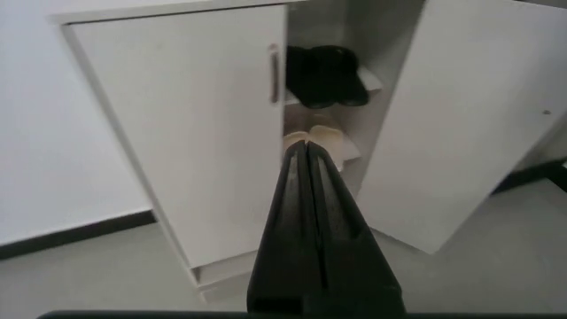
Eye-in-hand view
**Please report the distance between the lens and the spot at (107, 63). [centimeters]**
Around 31.8 centimeters.

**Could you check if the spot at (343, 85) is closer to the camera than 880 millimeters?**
Yes.

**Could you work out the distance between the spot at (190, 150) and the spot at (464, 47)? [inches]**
Around 17.3 inches.

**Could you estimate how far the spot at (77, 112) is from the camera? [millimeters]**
Around 637 millimeters.

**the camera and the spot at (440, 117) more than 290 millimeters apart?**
Yes.

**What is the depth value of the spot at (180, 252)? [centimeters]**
Around 62.9 centimeters.

